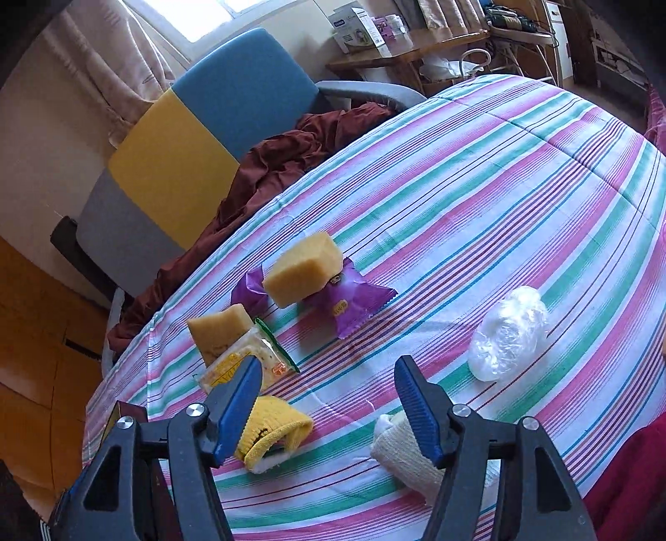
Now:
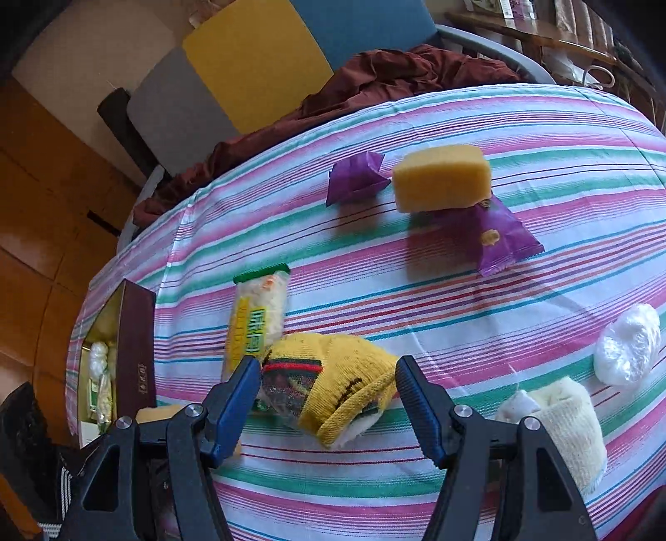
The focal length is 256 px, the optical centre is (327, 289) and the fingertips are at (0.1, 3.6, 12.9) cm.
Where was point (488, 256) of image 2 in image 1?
[342, 322]
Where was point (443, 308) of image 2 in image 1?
[329, 369]
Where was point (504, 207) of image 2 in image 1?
[355, 274]
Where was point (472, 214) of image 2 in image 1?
[326, 292]
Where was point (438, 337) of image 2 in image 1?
[330, 391]
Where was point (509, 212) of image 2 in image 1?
[358, 277]
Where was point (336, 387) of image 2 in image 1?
[253, 433]
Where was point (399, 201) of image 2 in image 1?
[276, 302]
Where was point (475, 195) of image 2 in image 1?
[322, 280]
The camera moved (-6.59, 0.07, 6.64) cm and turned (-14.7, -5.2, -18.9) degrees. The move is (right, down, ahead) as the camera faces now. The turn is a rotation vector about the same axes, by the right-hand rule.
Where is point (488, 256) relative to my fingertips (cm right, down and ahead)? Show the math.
In image 1: (342, 322)
Lens distortion: too large to triangulate
Depth ≈ 12.8 cm
Right of the camera ≈ 9.5 cm
Down from the camera ≈ -2.0 cm
Offset = (right, down, depth) − fingertips = (9.5, -2.0, 12.8) − (0.1, 3.6, 12.9) = (9.4, -5.6, -0.1) cm
Would the fingertips close on that exact spot? no
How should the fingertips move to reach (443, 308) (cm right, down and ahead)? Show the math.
In image 1: (329, 369)
Lens distortion: too large to triangulate
Depth ≈ 15.1 cm
Right of the camera ≈ 7.4 cm
Down from the camera ≈ 1.2 cm
Offset = (right, down, depth) − fingertips = (7.4, 1.2, 15.1) − (0.1, 3.6, 12.9) = (7.3, -2.4, 2.2) cm
Would the fingertips close on that exact spot? no
